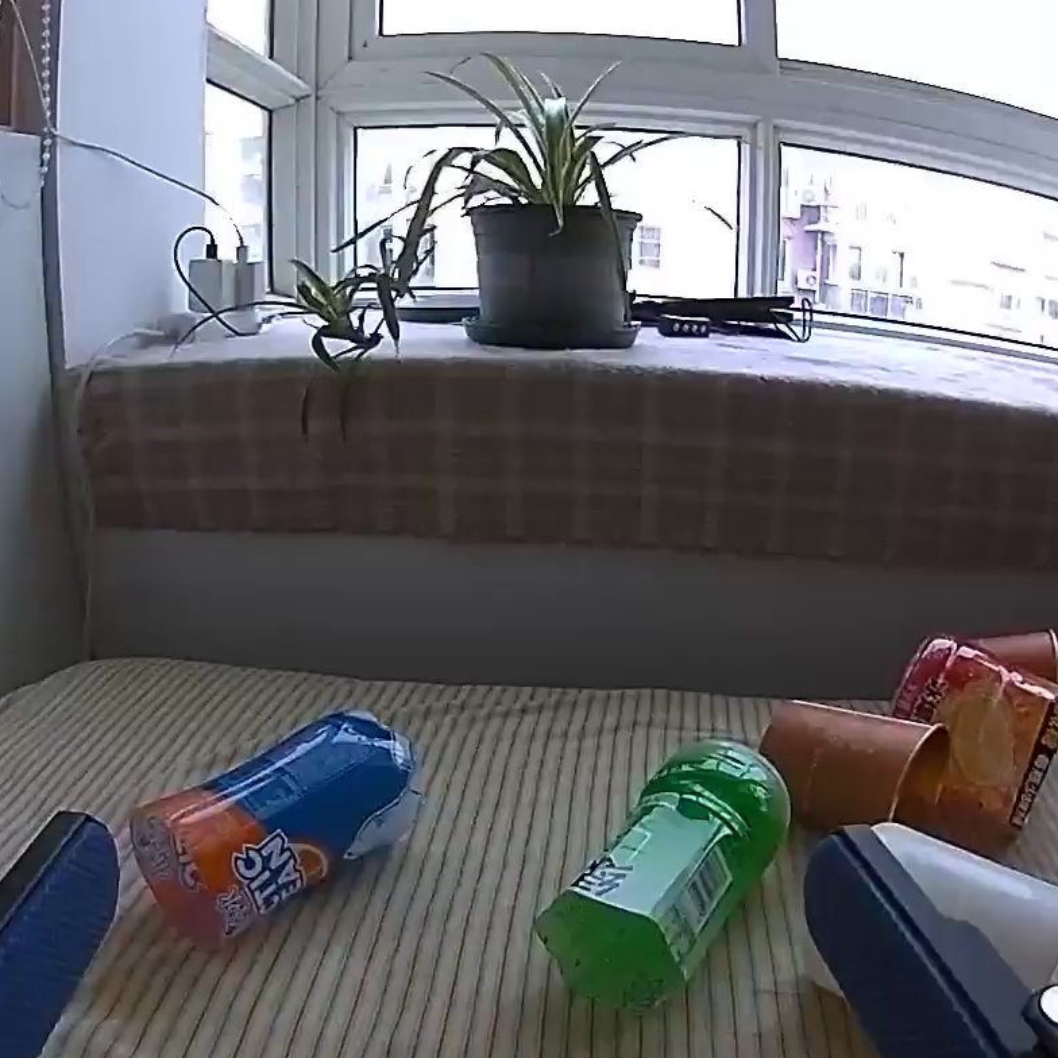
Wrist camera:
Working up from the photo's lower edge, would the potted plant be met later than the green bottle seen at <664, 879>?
yes
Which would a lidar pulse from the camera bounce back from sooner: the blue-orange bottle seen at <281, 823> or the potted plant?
the blue-orange bottle
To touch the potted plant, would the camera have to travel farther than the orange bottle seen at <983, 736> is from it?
yes
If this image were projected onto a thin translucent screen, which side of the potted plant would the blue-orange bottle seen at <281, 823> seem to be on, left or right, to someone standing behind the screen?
right
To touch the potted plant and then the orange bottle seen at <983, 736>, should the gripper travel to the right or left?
right
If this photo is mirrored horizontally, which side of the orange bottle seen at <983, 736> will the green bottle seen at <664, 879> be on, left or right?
right
